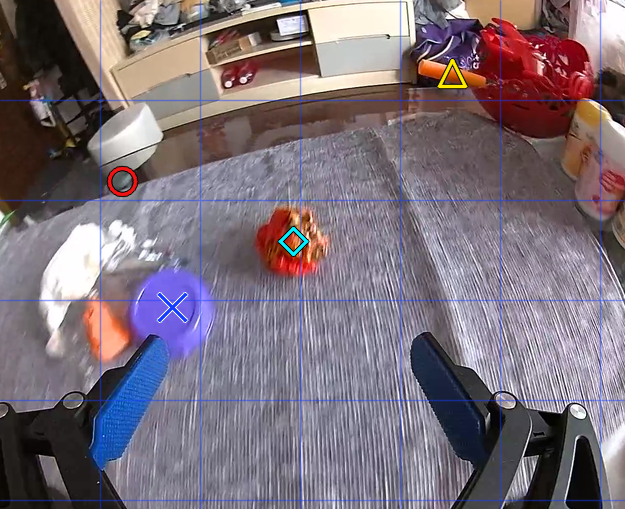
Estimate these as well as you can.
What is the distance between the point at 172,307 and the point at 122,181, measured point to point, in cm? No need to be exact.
about 34 cm
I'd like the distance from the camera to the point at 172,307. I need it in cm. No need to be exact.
about 22 cm
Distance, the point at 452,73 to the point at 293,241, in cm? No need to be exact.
about 31 cm
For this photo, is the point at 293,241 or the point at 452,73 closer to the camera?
the point at 293,241
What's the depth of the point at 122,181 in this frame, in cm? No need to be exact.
about 42 cm
